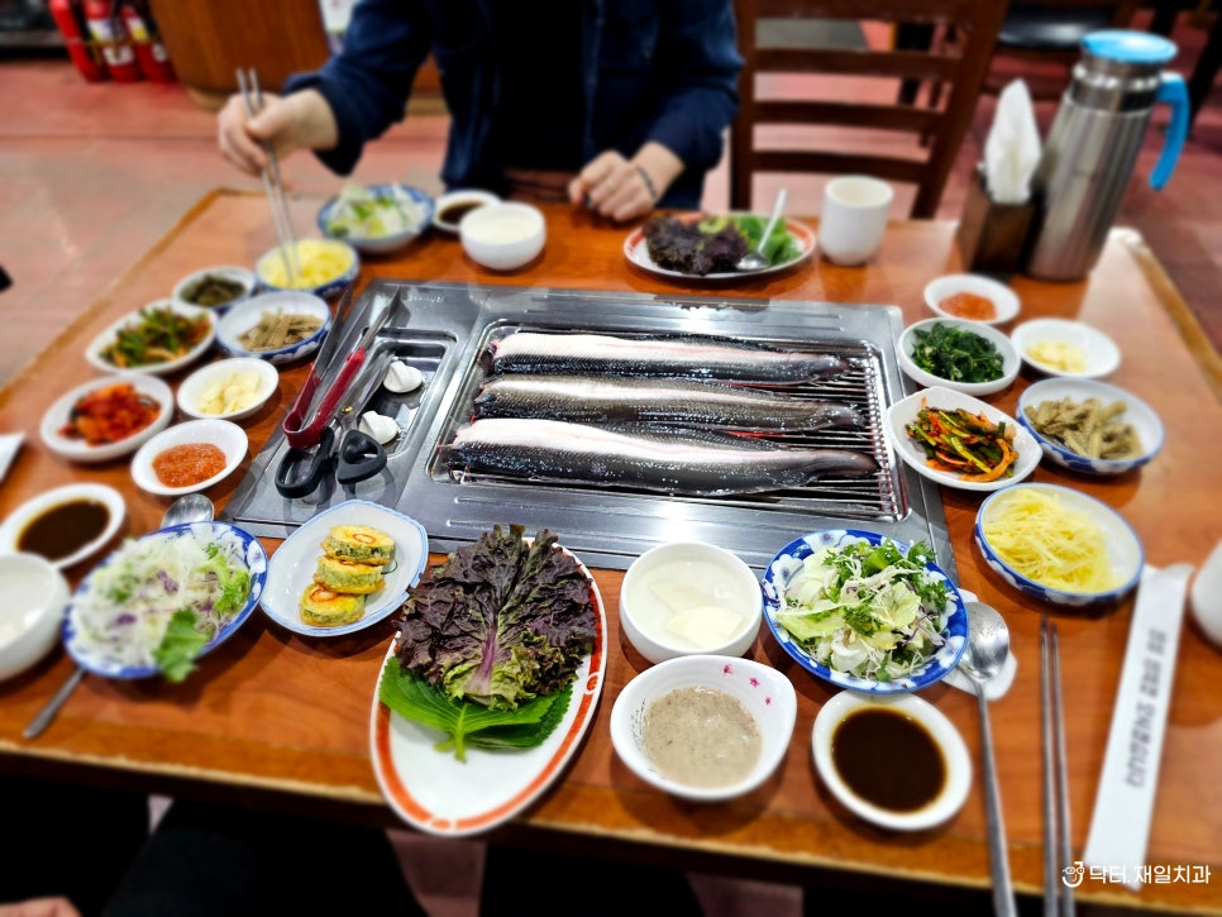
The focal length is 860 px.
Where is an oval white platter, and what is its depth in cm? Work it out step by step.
Position in the image: (483, 770)
Edges: (390, 803), (605, 677)
Size in the image = √((605 − 390)² + (803 − 677)²) = 249 px
True size ≈ 15.2 cm
Distance = focal length × true size / size in the image = 860 × 15.2 / 249 = 52.5 cm
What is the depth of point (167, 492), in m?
0.675
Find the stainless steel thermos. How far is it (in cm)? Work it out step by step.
Position in the image: (1101, 148)
Edges: (1045, 277), (1149, 34)
Size in the image = √((1149 − 1045)² + (277 − 34)²) = 264 px
True size ≈ 25.0 cm
Distance = focal length × true size / size in the image = 860 × 25.0 / 264 = 81.4 cm
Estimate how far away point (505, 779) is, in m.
0.527
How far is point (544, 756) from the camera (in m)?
0.532
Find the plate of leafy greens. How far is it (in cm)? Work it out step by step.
Position in the image: (488, 682)
Edges: (425, 831), (549, 533)
Size in the image = √((549 − 425)² + (831 − 533)²) = 323 px
True size ≈ 20.6 cm
Distance = focal length × true size / size in the image = 860 × 20.6 / 323 = 54.8 cm
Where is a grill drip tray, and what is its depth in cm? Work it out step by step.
Position in the image: (617, 514)
Edges: (278, 433), (936, 488)
Size in the image = √((936 − 278)² + (488 − 433)²) = 660 px
True size ≈ 54.1 cm
Distance = focal length × true size / size in the image = 860 × 54.1 / 660 = 70.5 cm
